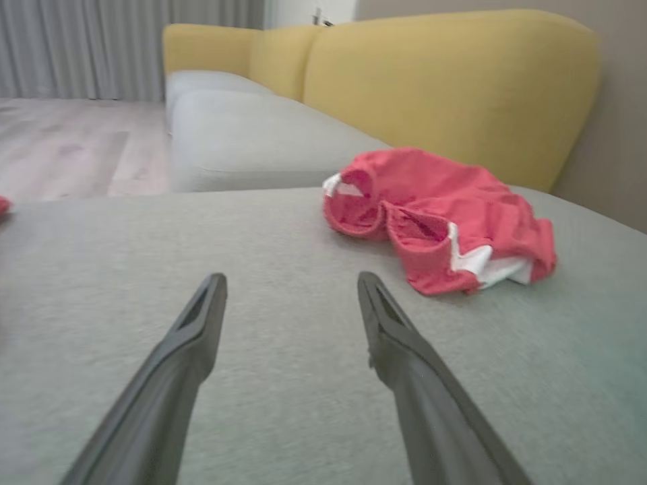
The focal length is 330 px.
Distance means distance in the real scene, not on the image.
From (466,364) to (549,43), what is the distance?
751mm

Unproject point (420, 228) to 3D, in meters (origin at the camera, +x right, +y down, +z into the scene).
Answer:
(0.086, -0.013, 0.305)

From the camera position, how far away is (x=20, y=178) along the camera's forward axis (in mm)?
1225

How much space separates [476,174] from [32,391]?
44.7 cm

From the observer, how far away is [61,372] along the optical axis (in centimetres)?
15.4

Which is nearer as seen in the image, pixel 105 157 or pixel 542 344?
pixel 542 344

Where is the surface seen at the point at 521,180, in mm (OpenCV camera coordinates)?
(465, -146, 822)

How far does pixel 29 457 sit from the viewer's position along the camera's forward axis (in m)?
0.12

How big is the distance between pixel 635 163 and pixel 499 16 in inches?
17.25

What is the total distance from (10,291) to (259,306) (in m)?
0.17

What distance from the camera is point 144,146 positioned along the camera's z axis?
1793 millimetres

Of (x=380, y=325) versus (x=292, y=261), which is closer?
(x=380, y=325)

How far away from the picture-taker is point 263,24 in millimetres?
3286

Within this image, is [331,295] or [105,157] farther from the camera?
[105,157]

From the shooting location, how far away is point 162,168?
1526mm

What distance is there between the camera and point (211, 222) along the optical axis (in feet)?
1.03

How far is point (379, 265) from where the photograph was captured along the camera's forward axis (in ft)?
0.93

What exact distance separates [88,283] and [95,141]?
2.02m

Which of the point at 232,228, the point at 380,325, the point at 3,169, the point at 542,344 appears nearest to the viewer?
the point at 380,325

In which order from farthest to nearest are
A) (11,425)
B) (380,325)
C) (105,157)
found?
1. (105,157)
2. (11,425)
3. (380,325)

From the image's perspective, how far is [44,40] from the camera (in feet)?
8.50

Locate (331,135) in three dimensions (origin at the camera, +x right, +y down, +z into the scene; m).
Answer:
(0.018, -0.273, 0.854)

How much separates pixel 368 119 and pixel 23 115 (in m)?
2.55
